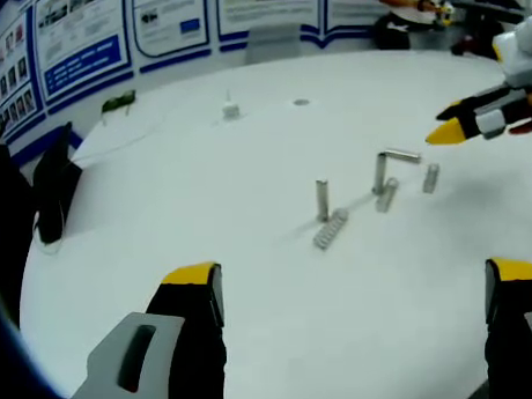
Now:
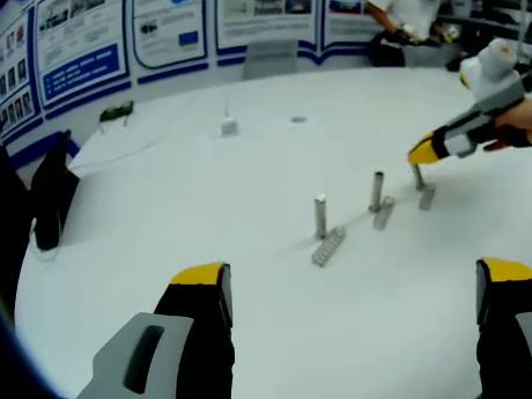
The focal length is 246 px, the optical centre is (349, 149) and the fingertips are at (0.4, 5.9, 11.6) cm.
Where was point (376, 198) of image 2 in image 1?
[379, 180]
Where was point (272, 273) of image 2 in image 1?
[272, 258]
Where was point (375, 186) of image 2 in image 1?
[378, 168]
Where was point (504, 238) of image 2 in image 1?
[510, 226]
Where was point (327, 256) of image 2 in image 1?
[329, 239]
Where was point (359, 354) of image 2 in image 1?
[360, 342]
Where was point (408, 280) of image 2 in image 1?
[412, 265]
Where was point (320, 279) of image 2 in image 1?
[322, 263]
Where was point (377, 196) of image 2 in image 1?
[380, 177]
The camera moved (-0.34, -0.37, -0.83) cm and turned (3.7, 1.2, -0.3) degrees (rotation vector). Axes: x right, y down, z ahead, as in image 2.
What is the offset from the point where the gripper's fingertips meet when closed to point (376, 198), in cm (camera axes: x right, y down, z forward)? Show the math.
Match in image 1: (379, 180)
Lens distortion: small
Without the rotation = (379, 180) rotated by (-3.7, -1.2, 0.3) degrees = (374, 196)
Parallax in x = 374 - 376 = -2 px, too small to triangulate
Estimated depth ≈ 30.5 cm
Right of the camera = (x - centre x) * depth / focal length = (376 - 349) * 30.5 / 246 = 3.3 cm
Down from the camera = (y - centre y) * depth / focal length = (198 - 149) * 30.5 / 246 = 6.1 cm
Offset = (right, down, depth) - fingertips = (3.3, 6.1, 30.5) - (0.4, 5.9, 11.6) = (2.9, 0.2, 18.9) cm
Would the fingertips close on that exact spot? no
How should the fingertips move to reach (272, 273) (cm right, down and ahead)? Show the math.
Match in image 1: (272, 258)
Lens distortion: too large to triangulate
Estimated depth ≈ 22.2 cm
Right of the camera ≈ -8.0 cm
Down from the camera ≈ 12.8 cm
Offset = (right, down, depth) - fingertips = (-8.0, 12.8, 22.2) - (0.4, 5.9, 11.6) = (-8.4, 6.9, 10.6) cm
Would the fingertips close on that exact spot? no
